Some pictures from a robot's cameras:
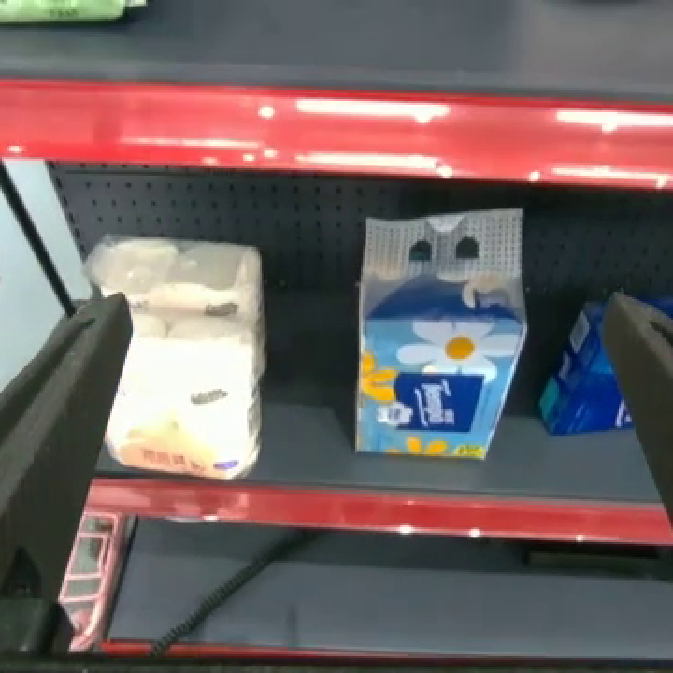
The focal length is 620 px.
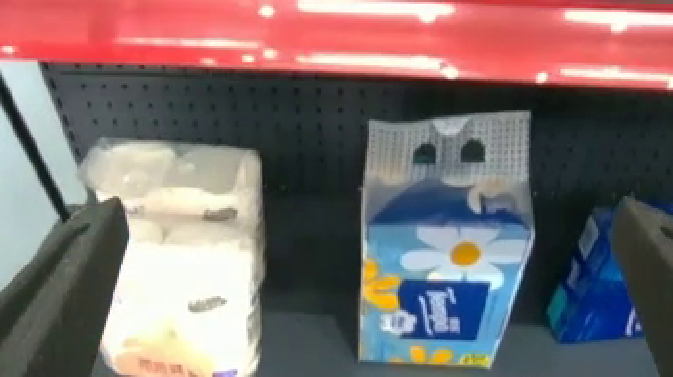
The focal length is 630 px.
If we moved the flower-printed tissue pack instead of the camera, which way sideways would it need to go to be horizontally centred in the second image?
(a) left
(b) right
(a) left

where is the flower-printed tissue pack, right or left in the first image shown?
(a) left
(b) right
(b) right

